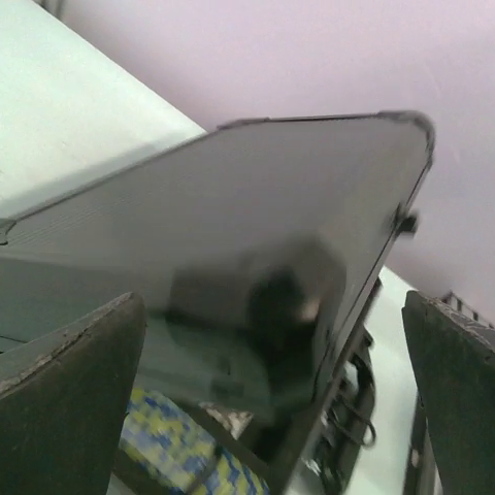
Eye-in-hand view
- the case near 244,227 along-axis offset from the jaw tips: 56 millimetres.
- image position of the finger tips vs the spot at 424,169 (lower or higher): Lower.
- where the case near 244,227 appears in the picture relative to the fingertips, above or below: Above.
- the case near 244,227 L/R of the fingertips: Left.
